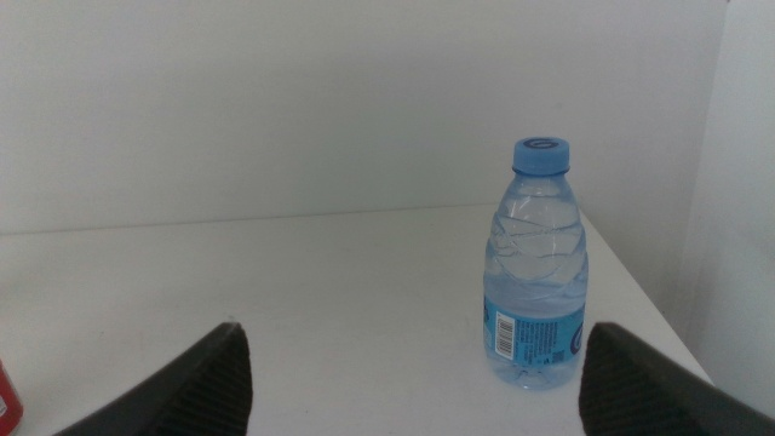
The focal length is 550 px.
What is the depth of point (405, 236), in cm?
58.2
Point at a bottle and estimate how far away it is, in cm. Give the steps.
Location: (537, 267)
Opposite edges: (535, 138), (535, 389)
Span in pixels = 389 - 138 = 251 px
Real span ≈ 16.5 cm
Distance from the camera = focal length · real span / span in pixels = 550 · 16.5 / 251 = 36.2 cm
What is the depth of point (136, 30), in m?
0.564
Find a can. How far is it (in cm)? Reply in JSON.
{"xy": [12, 409], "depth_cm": 35.2}
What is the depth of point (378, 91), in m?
0.598
